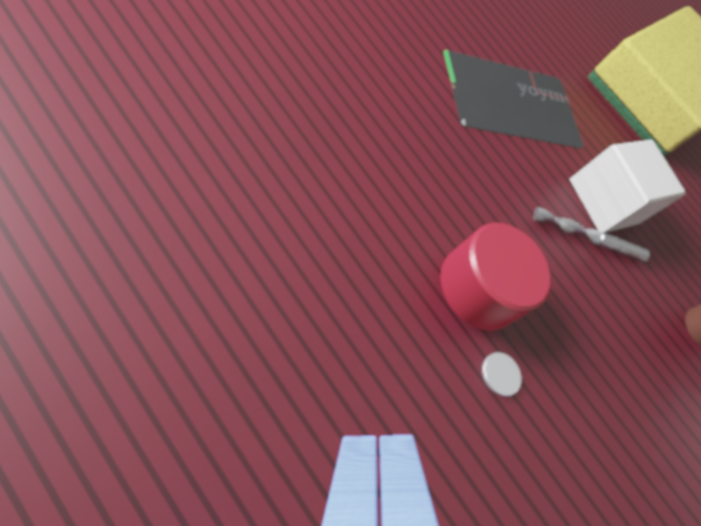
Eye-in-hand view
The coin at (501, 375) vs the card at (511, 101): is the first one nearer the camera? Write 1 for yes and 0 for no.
1
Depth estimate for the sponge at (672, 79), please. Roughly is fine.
Depth: 14 inches.
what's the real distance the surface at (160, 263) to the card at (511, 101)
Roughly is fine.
Around 9 inches.
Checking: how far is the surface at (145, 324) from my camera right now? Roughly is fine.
The surface at (145, 324) sits about 8 inches away.
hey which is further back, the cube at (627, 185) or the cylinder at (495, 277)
The more distant is the cube.
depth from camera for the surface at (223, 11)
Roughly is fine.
The surface at (223, 11) sits about 11 inches away.
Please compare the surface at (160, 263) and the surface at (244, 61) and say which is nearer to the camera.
the surface at (160, 263)
